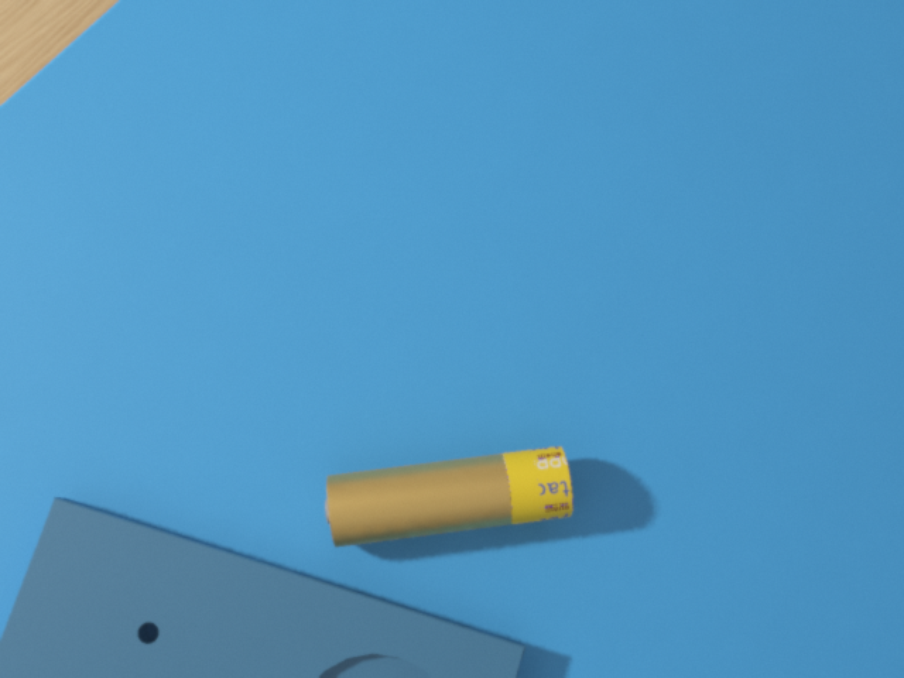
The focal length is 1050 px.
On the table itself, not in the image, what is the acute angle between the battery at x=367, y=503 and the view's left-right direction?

about 7 deg

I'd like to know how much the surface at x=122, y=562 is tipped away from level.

about 0 deg

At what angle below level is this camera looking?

about 79 deg

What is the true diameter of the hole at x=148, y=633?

about 6 mm

